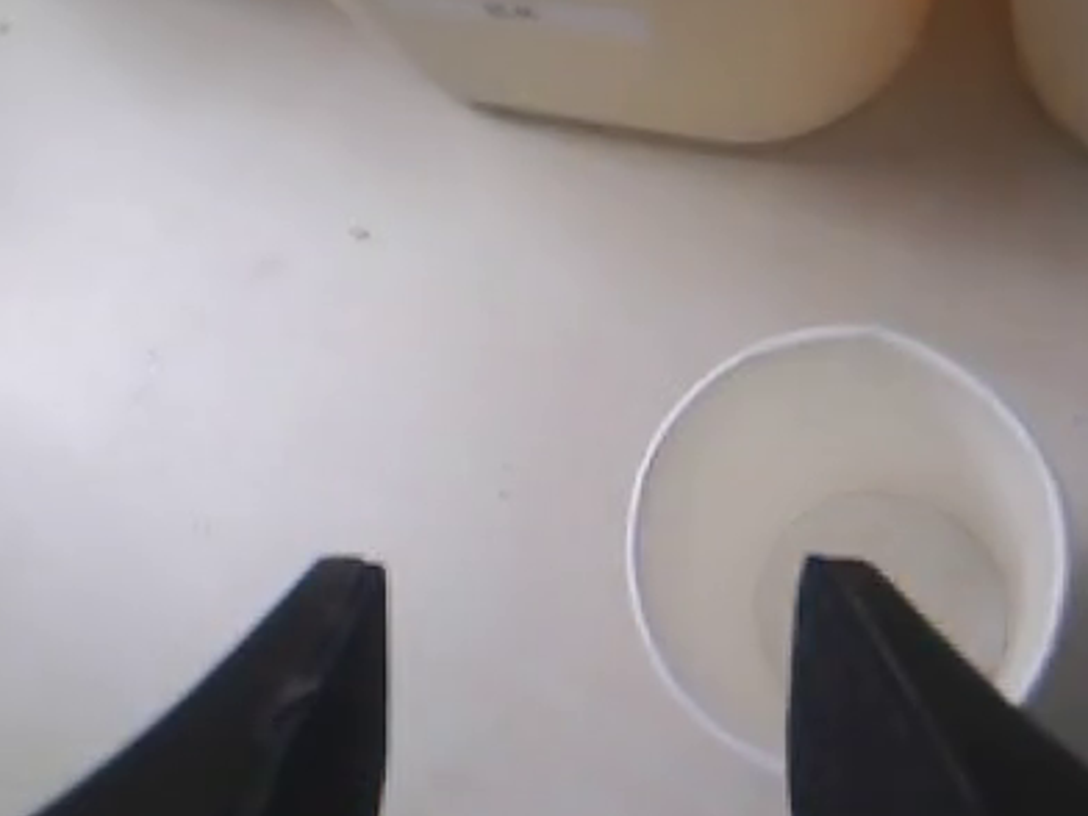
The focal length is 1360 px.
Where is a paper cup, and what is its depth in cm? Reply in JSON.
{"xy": [836, 442], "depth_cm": 29.1}
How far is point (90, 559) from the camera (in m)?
0.356
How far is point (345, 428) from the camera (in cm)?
34.9
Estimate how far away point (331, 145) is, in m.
0.384
